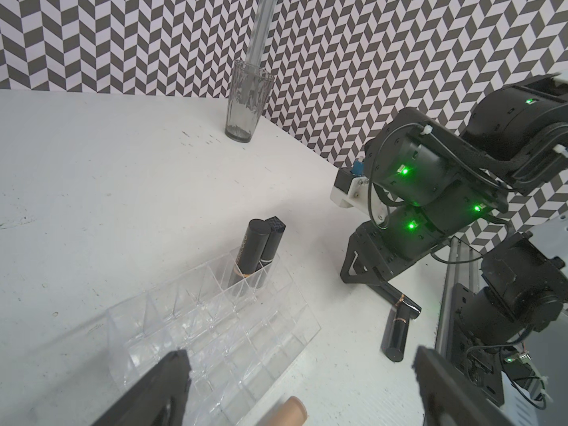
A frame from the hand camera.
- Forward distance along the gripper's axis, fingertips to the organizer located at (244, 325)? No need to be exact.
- About 13 cm, forward only.
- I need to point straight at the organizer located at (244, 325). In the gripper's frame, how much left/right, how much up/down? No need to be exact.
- Shift 5 cm to the left and 14 cm down.
